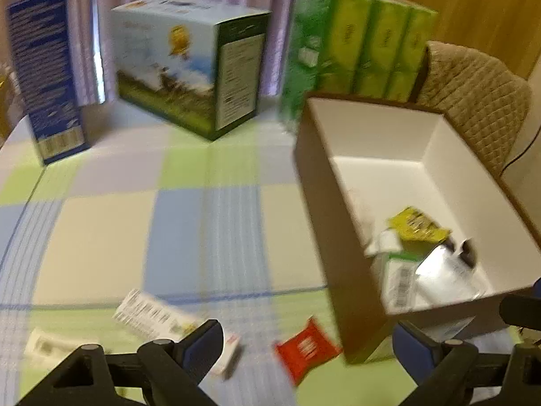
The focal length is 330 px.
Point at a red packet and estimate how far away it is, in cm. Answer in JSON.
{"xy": [306, 351], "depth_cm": 30.2}
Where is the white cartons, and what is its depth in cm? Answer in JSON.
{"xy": [158, 317], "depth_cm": 29.1}
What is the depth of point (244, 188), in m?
0.454
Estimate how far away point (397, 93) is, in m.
0.579
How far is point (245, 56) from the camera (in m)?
0.445
